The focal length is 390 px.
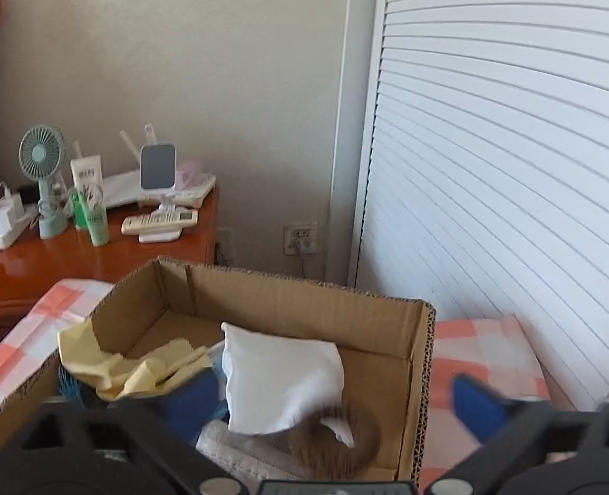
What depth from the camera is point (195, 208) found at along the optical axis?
744mm

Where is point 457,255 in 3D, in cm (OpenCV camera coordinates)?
(21.2, 0.9, 51.8)

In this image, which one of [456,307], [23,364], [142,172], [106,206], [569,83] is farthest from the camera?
[106,206]

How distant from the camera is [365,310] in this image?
1.025 ft

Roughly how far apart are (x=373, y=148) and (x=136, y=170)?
51.8cm

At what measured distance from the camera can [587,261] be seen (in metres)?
0.281

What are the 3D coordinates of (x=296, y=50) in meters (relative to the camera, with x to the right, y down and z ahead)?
(-0.025, -0.432, 0.787)

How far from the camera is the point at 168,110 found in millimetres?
806

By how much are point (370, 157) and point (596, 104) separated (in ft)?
2.007

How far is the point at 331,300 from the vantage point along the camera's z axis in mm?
317

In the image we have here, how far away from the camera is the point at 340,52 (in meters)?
0.800

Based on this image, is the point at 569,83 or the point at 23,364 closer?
the point at 569,83

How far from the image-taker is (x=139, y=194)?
2.377 feet

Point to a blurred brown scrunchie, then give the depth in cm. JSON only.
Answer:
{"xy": [335, 442], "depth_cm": 22.9}

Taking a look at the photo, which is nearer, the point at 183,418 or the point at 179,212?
the point at 183,418

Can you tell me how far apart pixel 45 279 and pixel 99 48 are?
1.667ft

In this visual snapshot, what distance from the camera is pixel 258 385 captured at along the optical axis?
9.67 inches

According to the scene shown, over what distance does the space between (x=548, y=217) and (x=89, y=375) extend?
1.381ft
